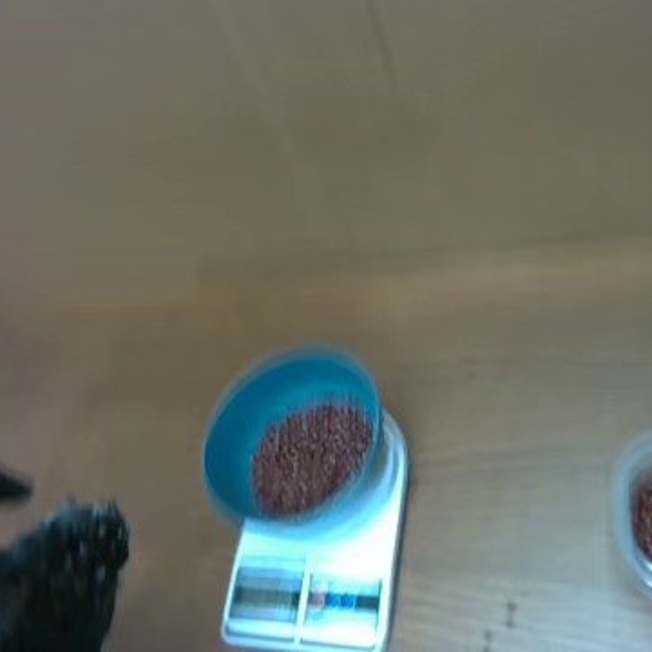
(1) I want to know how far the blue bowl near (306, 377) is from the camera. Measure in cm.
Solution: about 57.9 cm
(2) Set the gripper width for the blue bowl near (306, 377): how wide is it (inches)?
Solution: about 6.2 in
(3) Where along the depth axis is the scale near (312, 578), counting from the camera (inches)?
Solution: about 20.1 in
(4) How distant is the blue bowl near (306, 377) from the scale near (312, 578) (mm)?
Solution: about 183 mm
